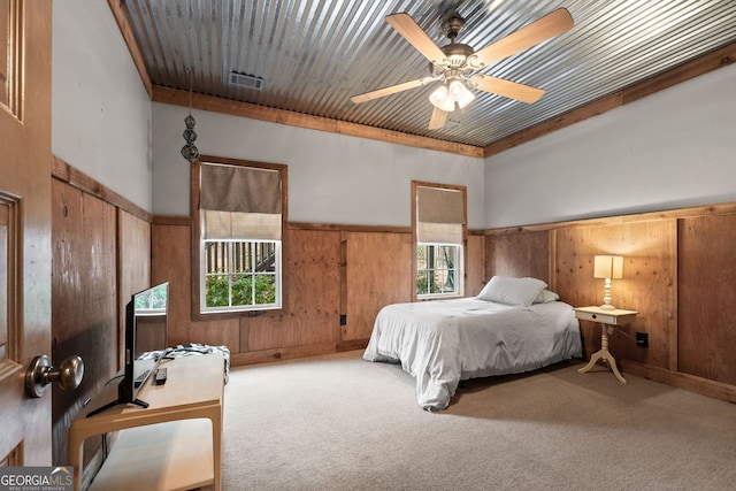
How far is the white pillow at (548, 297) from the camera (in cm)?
408.2
